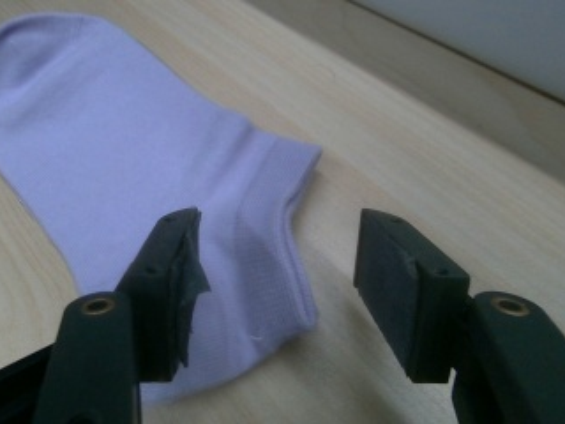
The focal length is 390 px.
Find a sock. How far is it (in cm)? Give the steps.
Location: (112, 147)
Edges: (53, 243), (246, 119)
Apparent size = √((246 - 53)² + (243 - 119)²) = 229 px
Actual size ≈ 8.7 cm
Depth = focal length · actual size / apparent size = 390 · 8.7 / 229 = 14.8 cm
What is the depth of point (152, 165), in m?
0.147
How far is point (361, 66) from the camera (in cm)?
16.5
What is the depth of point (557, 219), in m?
0.122
